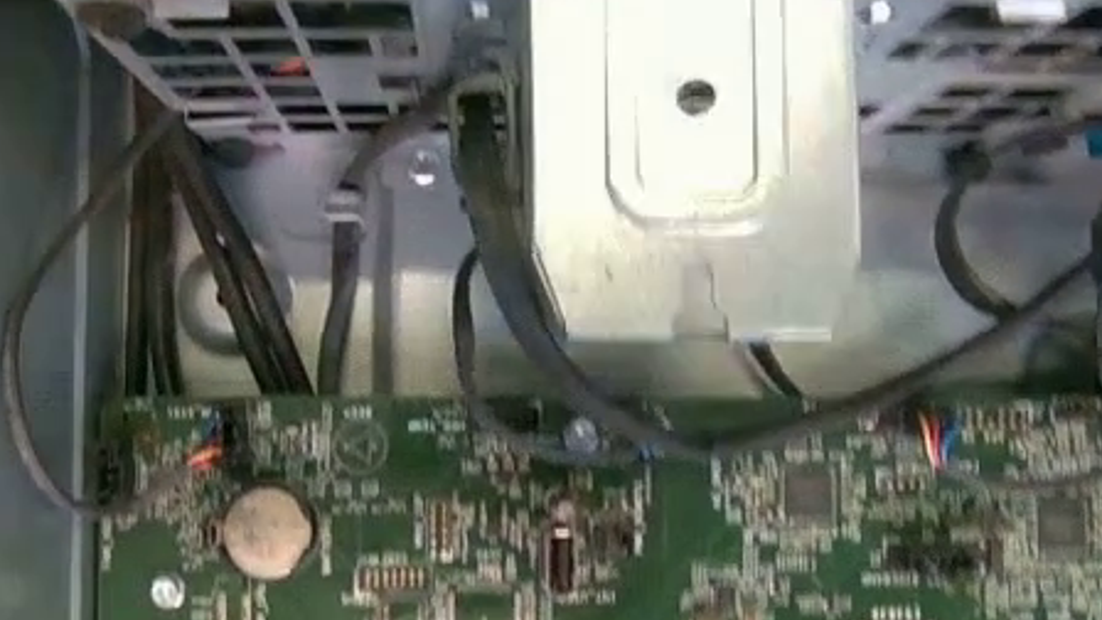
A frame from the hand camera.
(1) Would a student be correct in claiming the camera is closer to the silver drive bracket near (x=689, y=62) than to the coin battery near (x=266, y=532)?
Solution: yes
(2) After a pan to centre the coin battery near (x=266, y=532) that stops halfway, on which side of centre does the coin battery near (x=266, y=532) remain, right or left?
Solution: left
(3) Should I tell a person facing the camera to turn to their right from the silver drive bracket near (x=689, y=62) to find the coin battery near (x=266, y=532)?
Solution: yes
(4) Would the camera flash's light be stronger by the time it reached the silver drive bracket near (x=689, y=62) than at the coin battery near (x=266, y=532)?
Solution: yes
